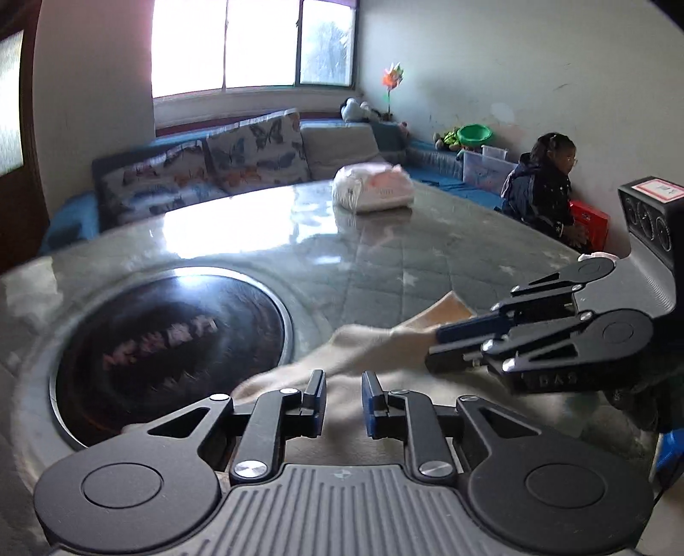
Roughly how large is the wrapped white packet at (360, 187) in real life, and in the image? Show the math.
Physical size ≈ 14.0 cm
Edge pixels: (331, 191), (413, 182)
Size in pixels = √((413 - 331)² + (191 - 182)²) = 82 px
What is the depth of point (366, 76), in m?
2.58
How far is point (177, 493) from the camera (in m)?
0.04
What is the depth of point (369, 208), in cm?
48.6
